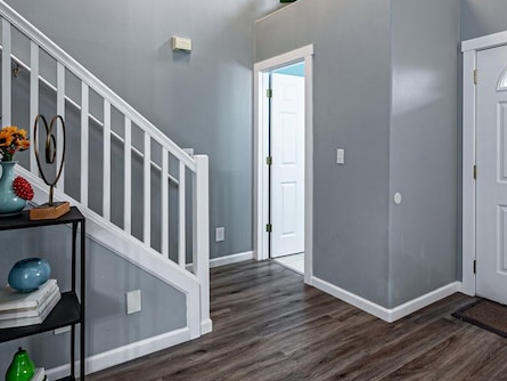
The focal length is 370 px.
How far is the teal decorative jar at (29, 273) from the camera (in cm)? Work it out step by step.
Opposite edges: (8, 275), (51, 275)
Physical size ≈ 18.0 cm
Size in pixels = 51 - 8 = 43 px
Distance from the camera = focal length · physical size / size in pixels = 370 · 18.0 / 43 = 154.9 cm
